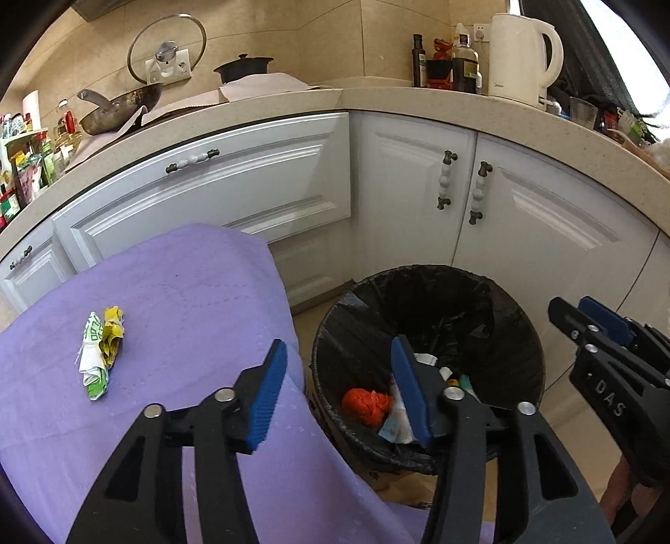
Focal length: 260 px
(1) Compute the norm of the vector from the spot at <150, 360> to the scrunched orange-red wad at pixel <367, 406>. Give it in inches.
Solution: Close to 9.1 in.
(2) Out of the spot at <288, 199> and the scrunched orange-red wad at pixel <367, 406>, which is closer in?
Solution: The scrunched orange-red wad at pixel <367, 406>, I think.
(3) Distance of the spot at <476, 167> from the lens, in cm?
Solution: Approximately 36.2 cm.
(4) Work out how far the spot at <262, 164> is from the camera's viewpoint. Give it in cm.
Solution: 52.2 cm, roughly.
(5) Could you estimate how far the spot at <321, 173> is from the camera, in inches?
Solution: It's roughly 24.3 in from the lens.
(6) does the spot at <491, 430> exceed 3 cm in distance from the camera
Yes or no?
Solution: yes
